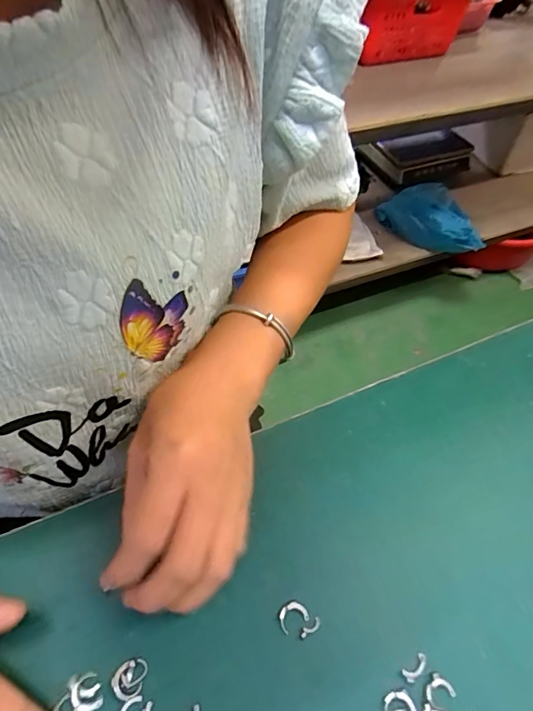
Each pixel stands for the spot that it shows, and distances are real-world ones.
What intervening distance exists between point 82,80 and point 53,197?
0.045m

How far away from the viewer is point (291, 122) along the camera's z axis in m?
0.241

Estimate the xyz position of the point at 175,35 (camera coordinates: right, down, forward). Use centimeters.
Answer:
(-3.7, -13.0, 17.9)

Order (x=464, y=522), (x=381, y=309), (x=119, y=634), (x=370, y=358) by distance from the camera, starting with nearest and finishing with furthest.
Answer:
(x=119, y=634)
(x=464, y=522)
(x=370, y=358)
(x=381, y=309)

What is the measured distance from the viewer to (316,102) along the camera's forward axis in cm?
23.4

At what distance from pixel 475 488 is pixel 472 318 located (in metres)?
1.159

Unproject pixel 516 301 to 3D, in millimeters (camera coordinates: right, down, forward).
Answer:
(790, -170, 1398)

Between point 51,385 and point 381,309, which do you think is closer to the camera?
point 51,385

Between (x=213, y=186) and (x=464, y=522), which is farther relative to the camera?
(x=464, y=522)

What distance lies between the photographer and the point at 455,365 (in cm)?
32.4

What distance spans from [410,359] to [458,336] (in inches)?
6.80

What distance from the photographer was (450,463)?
0.287m

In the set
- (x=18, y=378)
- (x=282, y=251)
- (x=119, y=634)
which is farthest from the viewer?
(x=282, y=251)

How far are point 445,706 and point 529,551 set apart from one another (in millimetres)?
96

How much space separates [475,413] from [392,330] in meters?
1.007

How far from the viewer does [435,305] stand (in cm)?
134.9

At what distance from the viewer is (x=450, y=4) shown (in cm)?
106.3

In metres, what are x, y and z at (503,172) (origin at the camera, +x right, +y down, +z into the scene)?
(0.758, -0.585, 1.417)

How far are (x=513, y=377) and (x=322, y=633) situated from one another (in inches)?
8.71

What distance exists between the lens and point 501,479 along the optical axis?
28.0 cm

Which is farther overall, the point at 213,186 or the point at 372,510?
the point at 372,510

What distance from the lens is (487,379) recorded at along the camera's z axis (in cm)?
32.0

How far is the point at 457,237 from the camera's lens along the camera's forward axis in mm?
1148
